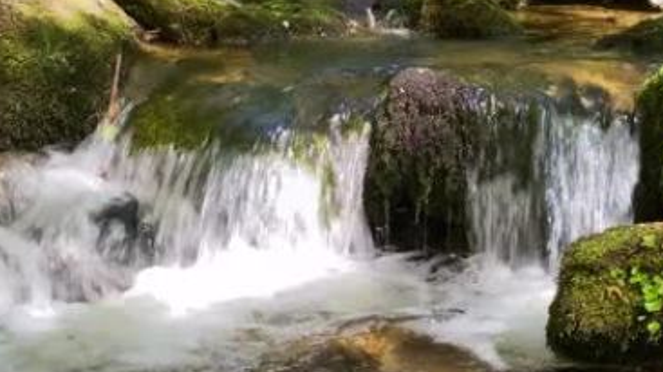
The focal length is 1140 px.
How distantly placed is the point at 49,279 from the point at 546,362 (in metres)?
3.28

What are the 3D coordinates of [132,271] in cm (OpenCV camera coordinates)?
(-136, 59, 775)

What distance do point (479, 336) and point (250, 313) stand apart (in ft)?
4.70

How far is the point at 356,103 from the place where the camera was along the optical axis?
854 centimetres

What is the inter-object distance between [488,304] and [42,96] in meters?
3.76

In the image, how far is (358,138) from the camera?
833cm

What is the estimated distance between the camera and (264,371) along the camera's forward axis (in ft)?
19.3

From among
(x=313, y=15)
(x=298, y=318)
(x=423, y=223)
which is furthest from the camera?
(x=313, y=15)

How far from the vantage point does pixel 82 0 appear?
9369mm

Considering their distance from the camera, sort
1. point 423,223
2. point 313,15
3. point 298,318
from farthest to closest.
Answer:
point 313,15 > point 423,223 > point 298,318

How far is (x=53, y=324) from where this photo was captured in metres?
6.76

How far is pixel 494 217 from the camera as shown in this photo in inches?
316

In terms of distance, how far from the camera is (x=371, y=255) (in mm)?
8082

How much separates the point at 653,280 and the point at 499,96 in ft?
9.94

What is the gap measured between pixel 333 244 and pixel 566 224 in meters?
1.63

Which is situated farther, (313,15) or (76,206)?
(313,15)

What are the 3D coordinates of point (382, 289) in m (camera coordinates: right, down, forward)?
(0.33, 0.67, 7.36)

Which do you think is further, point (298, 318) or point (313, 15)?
point (313, 15)

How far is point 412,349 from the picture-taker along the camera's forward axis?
618 cm

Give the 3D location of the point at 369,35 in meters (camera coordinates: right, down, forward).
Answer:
(0.39, -1.54, 11.76)

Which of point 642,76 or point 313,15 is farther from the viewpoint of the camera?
point 313,15

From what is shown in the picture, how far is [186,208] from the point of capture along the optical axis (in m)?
8.28

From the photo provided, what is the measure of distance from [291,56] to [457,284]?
3591 millimetres
